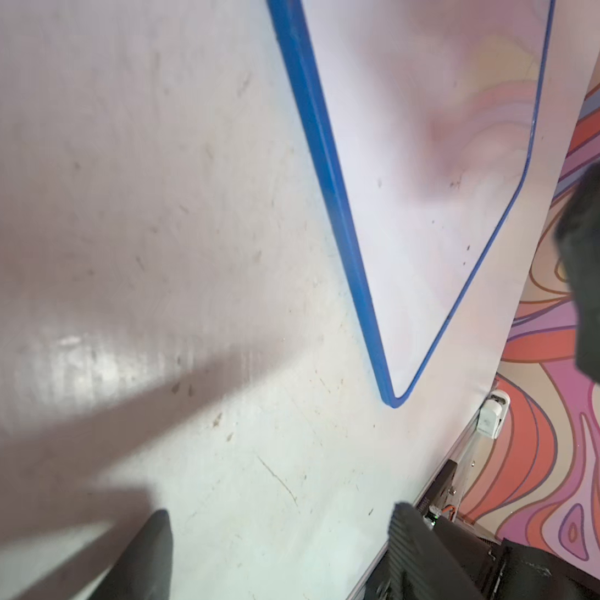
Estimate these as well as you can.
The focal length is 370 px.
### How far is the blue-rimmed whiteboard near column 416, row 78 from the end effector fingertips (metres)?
0.138 metres.

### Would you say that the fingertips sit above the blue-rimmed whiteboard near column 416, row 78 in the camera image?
No.

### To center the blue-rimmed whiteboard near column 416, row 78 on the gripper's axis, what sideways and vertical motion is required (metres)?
0.049 metres right, then 0.101 metres up.

